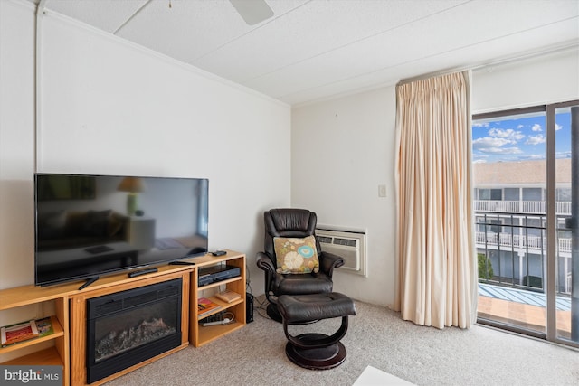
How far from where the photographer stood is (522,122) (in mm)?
2797

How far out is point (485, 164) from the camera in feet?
9.66

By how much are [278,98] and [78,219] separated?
2600mm

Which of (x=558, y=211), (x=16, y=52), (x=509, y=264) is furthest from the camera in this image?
(x=509, y=264)

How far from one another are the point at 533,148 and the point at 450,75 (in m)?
1.05

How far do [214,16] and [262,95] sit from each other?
5.27 feet

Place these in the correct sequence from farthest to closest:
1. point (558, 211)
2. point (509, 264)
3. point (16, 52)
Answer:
1. point (509, 264)
2. point (558, 211)
3. point (16, 52)

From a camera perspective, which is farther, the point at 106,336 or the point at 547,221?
the point at 547,221

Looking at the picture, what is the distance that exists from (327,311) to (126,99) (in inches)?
92.2

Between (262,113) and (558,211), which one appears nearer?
(558,211)

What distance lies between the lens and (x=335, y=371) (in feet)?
6.59

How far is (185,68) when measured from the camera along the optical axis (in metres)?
2.72

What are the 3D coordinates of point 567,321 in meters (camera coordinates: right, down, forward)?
(2.41, 1.11, 2.46)

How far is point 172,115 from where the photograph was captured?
2.65m

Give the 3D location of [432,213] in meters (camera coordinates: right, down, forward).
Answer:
(1.38, 0.20, 2.74)

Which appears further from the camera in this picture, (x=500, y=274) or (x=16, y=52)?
(x=500, y=274)

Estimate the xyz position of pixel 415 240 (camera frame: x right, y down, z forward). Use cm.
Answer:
(127, 48, 285)

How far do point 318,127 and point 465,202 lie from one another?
190 cm

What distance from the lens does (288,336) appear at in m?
2.17

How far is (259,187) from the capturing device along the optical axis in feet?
11.6

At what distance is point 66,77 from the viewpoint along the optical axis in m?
2.04

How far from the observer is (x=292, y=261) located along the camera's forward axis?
295 centimetres

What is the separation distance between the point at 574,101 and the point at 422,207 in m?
1.45
